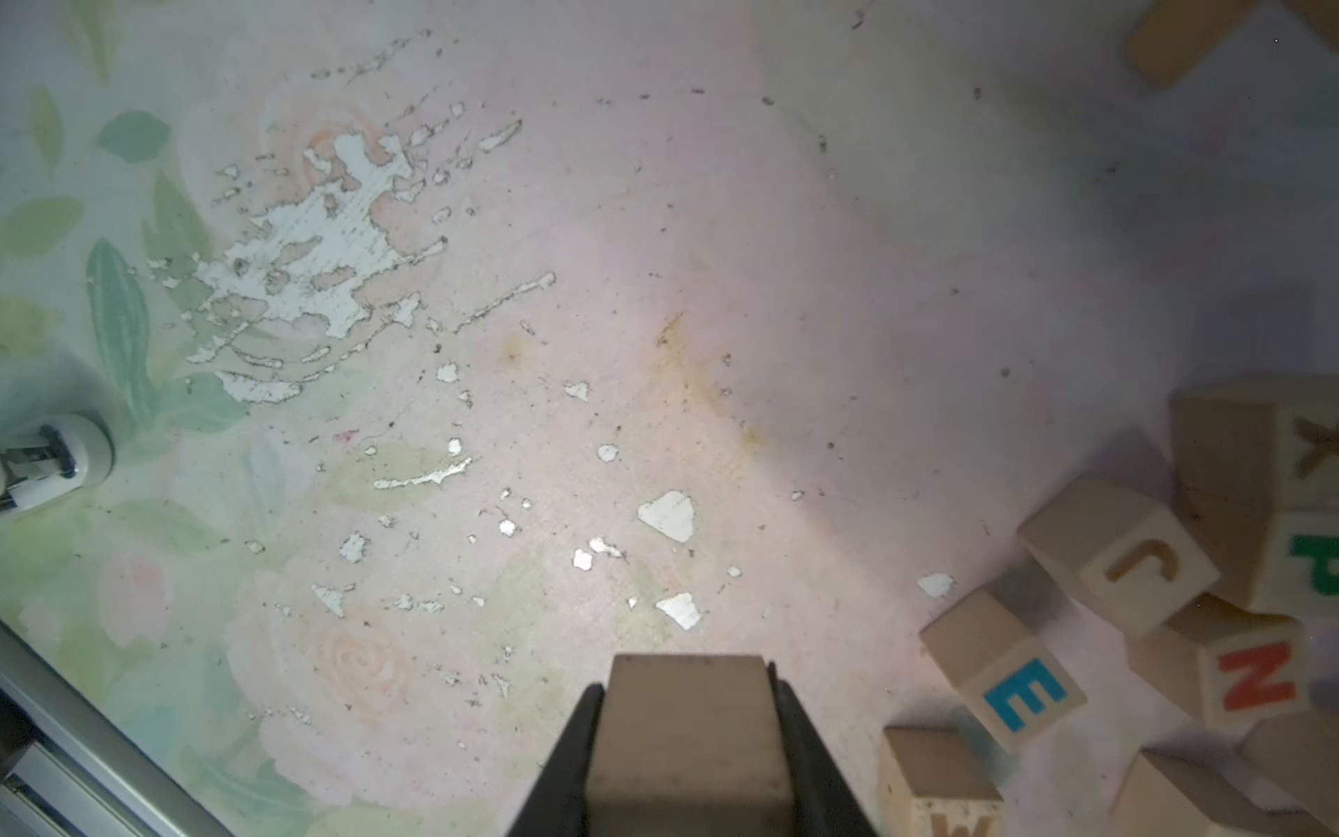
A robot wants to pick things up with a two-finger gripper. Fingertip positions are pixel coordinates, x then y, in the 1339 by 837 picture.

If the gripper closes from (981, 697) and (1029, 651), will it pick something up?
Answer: No

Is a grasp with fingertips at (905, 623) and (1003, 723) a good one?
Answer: Yes

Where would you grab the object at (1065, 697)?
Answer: [[923, 697], [1045, 605]]

